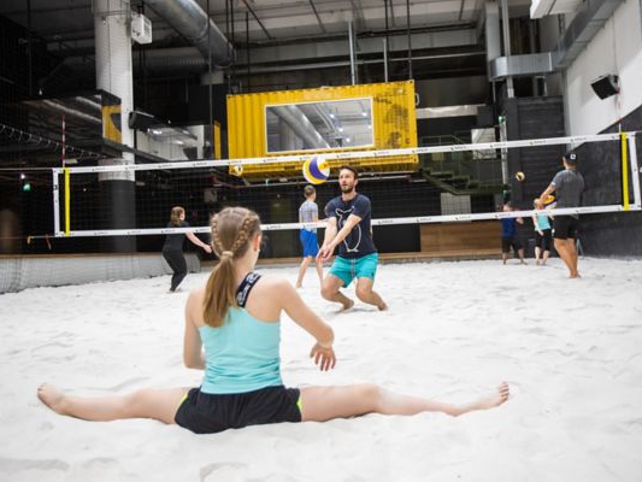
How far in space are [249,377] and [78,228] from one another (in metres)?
14.1

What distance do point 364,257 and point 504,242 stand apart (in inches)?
289

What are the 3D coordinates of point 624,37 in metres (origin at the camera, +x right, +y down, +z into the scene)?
(5.98, -4.00, 9.46)

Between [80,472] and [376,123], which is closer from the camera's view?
[80,472]

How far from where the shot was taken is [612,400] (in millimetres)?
2158

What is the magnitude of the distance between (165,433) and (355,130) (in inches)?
547

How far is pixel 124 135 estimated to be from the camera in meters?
11.8

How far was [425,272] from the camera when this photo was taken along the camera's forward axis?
9.81 m

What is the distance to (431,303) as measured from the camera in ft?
17.4

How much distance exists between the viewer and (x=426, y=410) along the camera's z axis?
205 cm

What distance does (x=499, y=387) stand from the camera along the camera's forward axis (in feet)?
7.56

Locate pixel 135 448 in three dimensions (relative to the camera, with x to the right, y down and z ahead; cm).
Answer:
(-71, 80, 188)

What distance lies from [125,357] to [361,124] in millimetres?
12387

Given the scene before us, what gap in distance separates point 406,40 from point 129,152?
31.3ft

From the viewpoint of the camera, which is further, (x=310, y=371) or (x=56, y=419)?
(x=310, y=371)

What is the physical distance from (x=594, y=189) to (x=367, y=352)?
33.8 ft

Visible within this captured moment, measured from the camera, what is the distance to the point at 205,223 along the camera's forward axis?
1755 cm

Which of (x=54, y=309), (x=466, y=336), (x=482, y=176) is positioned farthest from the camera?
(x=482, y=176)

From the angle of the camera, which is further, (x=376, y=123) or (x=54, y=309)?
(x=376, y=123)

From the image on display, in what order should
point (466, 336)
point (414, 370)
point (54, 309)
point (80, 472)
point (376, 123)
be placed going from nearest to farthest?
point (80, 472) < point (414, 370) < point (466, 336) < point (54, 309) < point (376, 123)

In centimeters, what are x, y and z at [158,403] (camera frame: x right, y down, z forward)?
(-69, 69, 208)

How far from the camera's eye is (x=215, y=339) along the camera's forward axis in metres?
1.87

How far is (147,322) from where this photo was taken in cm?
486
